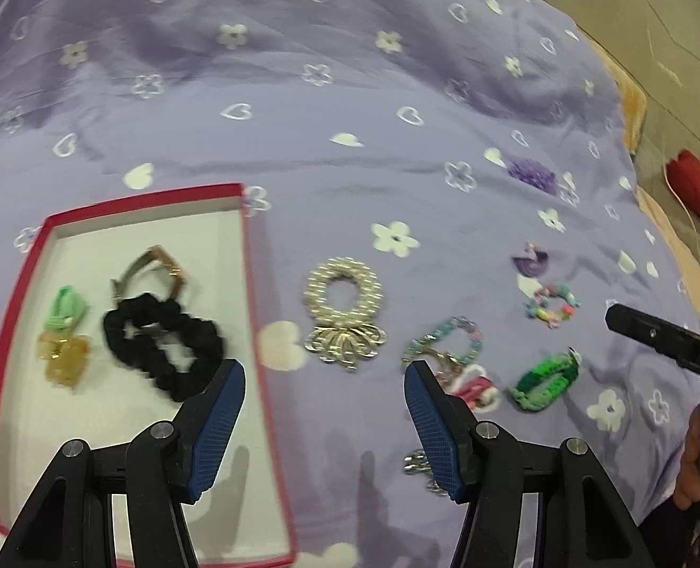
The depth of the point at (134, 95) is 312 millimetres.
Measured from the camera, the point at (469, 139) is 445 millimetres away.
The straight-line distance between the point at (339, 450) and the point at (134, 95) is 468 millimetres.
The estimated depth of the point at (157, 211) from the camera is 259 millimetres.
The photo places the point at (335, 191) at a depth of 314 millimetres.
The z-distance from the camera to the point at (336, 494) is 154 millimetres.
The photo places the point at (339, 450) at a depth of 172 millimetres.
